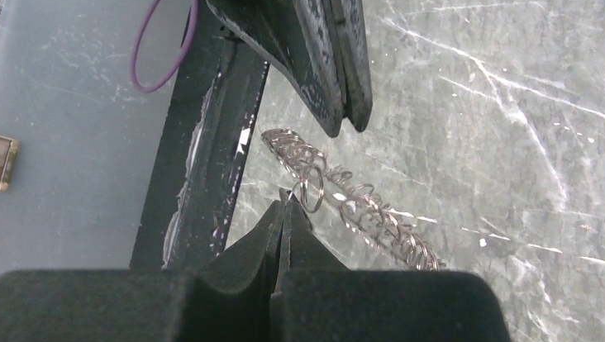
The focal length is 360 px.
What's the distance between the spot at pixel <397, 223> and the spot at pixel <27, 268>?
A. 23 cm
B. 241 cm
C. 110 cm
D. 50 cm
D
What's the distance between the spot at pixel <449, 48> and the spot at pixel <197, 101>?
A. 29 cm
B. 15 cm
A
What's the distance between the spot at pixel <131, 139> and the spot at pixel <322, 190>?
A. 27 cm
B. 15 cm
A
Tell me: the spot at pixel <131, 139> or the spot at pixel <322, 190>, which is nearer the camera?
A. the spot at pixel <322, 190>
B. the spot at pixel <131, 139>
A
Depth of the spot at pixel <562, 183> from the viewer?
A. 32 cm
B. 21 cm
A
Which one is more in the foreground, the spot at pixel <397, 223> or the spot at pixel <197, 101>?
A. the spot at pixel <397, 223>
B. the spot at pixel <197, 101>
A
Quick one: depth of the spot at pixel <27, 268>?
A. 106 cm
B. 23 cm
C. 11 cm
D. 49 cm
D
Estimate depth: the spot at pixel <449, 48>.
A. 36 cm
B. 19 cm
A
